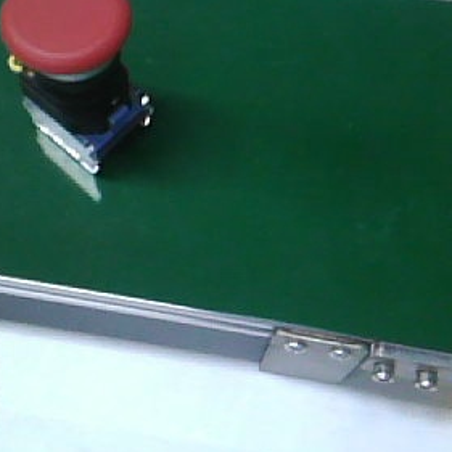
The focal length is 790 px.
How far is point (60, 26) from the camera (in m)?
0.225
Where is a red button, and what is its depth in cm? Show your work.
Position in the image: (65, 18)
Opposite edges: (0, 19), (131, 19)
Apparent span = 131 - 0 = 131 px
Physical span: about 3.6 cm
Distance = focal length * physical span / apparent span = 790 * 3.6 / 131 = 21.7 cm
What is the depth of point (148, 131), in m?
0.299
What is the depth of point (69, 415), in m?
0.313
